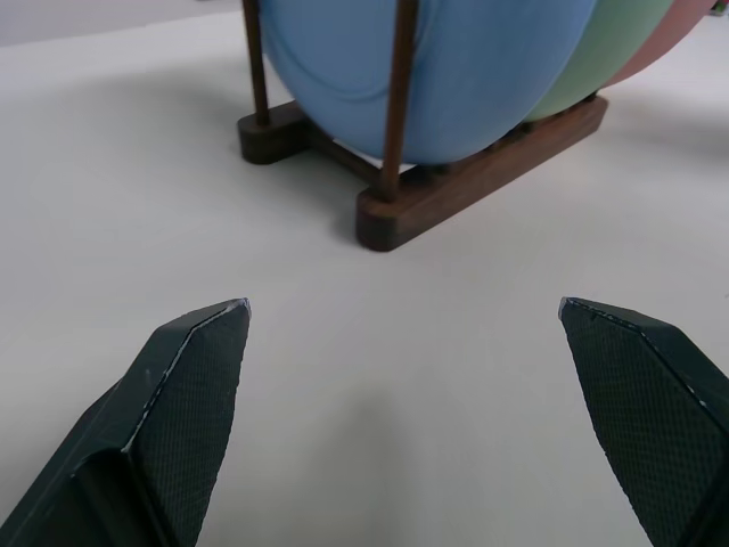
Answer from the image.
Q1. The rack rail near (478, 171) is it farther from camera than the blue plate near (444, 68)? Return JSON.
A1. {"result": true}

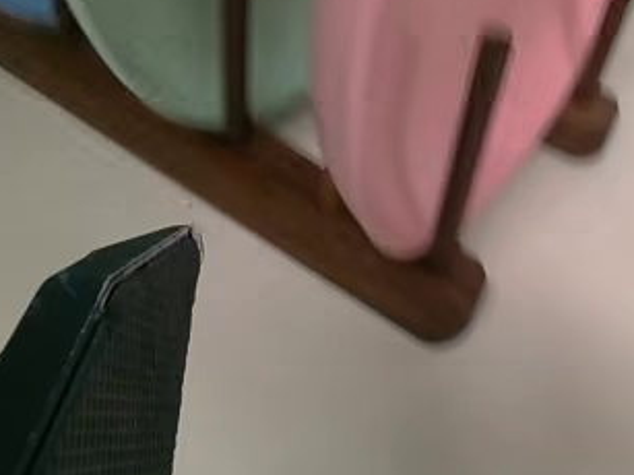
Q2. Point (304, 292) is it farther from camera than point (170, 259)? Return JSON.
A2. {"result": true}

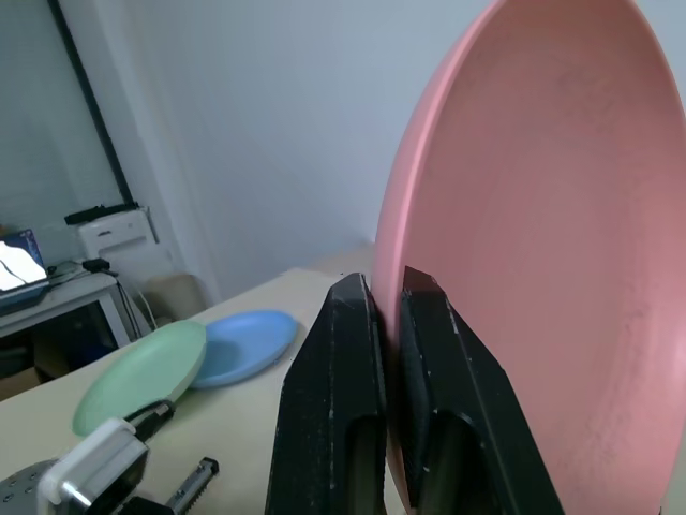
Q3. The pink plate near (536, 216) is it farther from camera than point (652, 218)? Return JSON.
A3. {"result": false}

